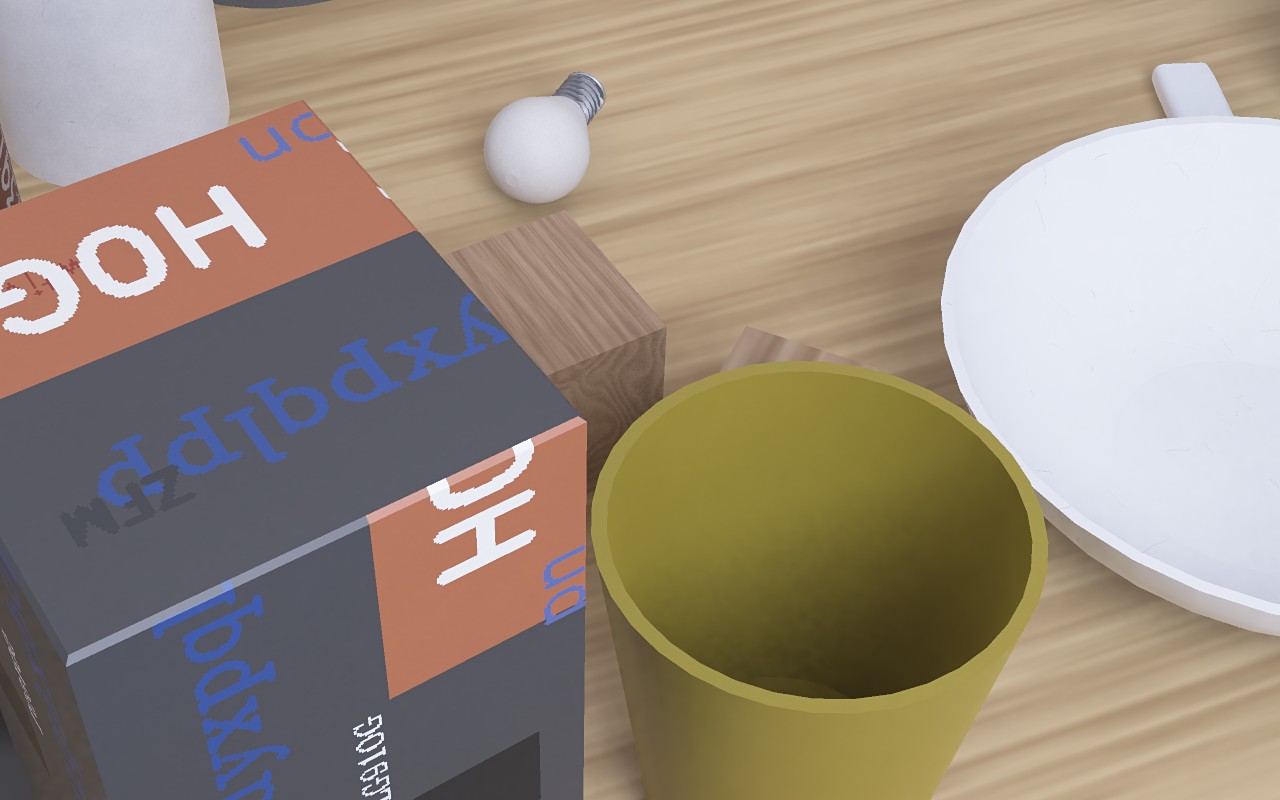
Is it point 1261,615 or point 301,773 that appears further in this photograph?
point 1261,615

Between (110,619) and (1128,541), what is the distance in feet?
1.04

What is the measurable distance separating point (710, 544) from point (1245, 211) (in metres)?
0.21

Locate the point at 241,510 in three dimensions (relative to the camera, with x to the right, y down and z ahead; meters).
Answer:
(-0.048, 0.013, 0.233)

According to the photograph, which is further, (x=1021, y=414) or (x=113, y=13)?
(x=113, y=13)

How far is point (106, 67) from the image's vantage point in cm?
54.1

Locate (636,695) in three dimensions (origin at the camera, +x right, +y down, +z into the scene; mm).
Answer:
(-1, 57, 378)

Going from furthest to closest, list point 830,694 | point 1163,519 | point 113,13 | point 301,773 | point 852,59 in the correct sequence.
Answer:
point 852,59
point 113,13
point 1163,519
point 830,694
point 301,773

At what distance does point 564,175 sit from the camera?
55.5 cm

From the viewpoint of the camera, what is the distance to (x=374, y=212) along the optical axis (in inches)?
10.64

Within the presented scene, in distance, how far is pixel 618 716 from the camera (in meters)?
0.45

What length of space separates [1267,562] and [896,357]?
0.11m

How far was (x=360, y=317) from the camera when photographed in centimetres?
25.6

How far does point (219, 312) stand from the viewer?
25.6 centimetres

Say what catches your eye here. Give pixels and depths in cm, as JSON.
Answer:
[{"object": "bulb", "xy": [544, 141], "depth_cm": 55.0}]

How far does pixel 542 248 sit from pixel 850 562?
11.8 cm

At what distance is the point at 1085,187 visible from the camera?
526 mm

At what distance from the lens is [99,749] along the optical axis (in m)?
0.23
